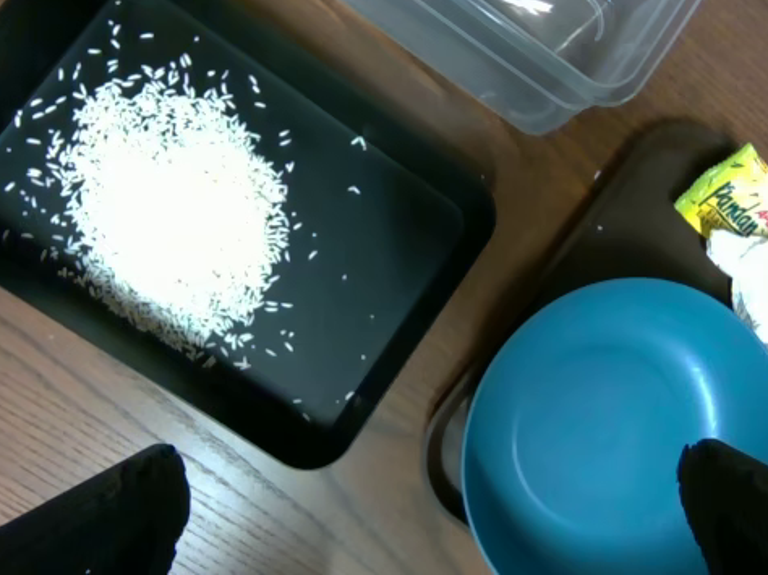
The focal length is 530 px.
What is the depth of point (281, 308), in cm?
31.3
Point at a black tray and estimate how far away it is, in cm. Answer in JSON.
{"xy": [396, 237], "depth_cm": 32.5}
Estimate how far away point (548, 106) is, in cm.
29.2
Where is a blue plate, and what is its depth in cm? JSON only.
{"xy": [632, 373], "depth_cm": 34.0}
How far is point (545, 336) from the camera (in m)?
0.317
